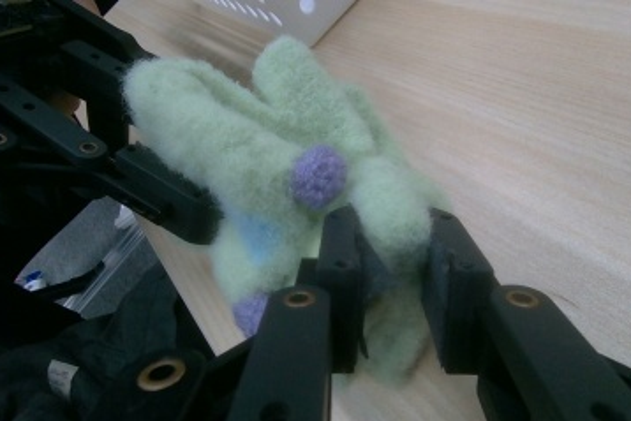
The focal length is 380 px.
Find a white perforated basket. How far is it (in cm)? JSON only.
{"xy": [291, 16], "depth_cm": 20.1}
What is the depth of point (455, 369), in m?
0.078
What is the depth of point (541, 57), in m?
0.147
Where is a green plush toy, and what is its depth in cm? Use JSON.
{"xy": [282, 145], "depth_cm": 9.4}
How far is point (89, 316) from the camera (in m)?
1.296
